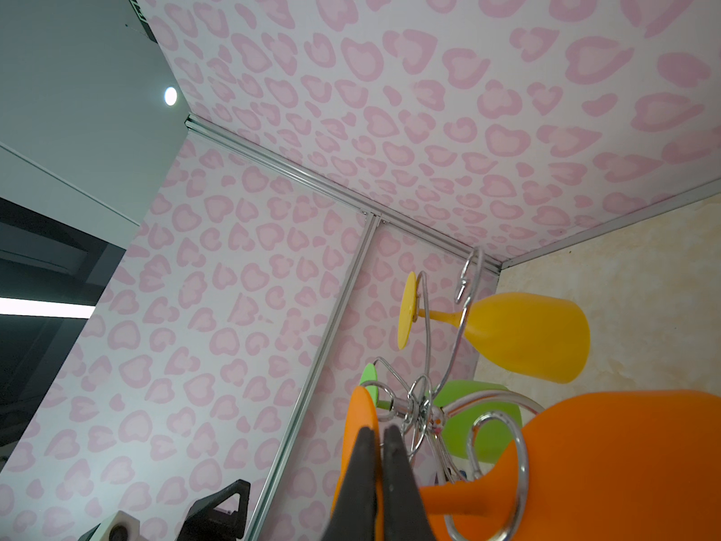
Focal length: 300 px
Looking at the point at <411, 406> and the point at <323, 383>, the one further back is the point at <323, 383>.
The estimated distance from the point at <70, 469> to the point at <411, 406> is 88.9 cm.
The range offset of the point at <85, 151> beyond the point at <474, 201> is 114.9 cm.
The estimated depth of the point at <241, 302> from the camera is 80.9 cm.
The distance between the lens and the point at <70, 469> is 70.0 cm.
The distance from the camera to the point at <586, 61> comes out to 34.6 cm.
